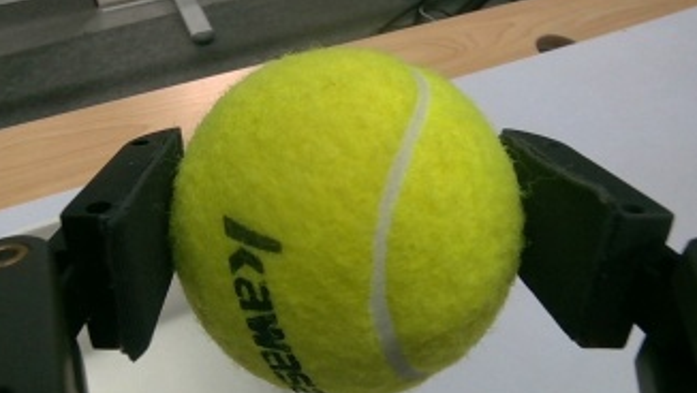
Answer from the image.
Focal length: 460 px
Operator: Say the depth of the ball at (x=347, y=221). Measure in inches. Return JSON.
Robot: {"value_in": 2.8}
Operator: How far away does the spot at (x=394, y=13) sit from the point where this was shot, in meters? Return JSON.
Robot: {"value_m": 1.634}
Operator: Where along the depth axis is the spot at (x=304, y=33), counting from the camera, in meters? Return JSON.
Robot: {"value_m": 1.505}
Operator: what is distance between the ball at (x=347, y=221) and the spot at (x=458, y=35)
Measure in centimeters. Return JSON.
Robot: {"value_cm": 45.3}
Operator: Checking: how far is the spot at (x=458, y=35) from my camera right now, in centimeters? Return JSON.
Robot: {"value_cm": 47.7}
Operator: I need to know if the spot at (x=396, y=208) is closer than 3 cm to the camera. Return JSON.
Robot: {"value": false}
